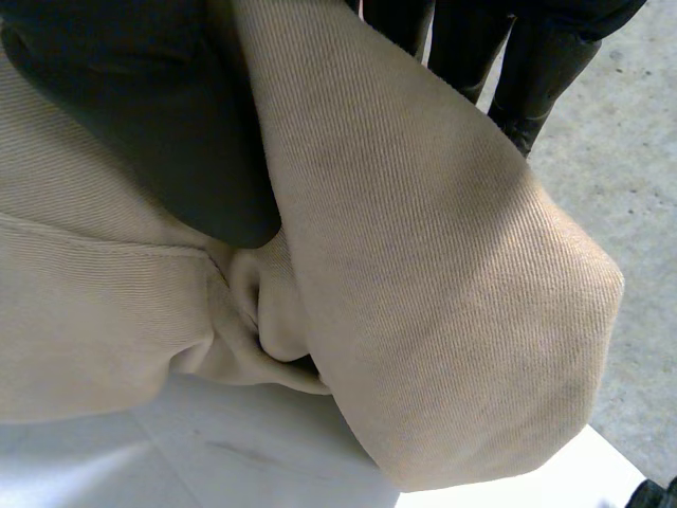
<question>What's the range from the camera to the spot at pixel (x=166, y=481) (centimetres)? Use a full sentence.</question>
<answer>The spot at pixel (x=166, y=481) appears at a camera distance of 19.2cm.</answer>
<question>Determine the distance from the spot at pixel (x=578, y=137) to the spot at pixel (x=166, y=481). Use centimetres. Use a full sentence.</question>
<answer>The spot at pixel (x=166, y=481) lies at a distance from the spot at pixel (x=578, y=137) of about 62.4cm.</answer>
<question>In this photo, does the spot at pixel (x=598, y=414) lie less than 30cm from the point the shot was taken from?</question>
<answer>No</answer>
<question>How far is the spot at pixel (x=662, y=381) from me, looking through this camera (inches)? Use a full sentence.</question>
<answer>The spot at pixel (x=662, y=381) has a depth from the camera of 22.2in.</answer>
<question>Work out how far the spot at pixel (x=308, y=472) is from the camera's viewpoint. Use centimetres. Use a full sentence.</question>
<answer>The depth of the spot at pixel (x=308, y=472) is 24.2cm.</answer>
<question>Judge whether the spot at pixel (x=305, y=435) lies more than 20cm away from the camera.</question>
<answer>Yes</answer>
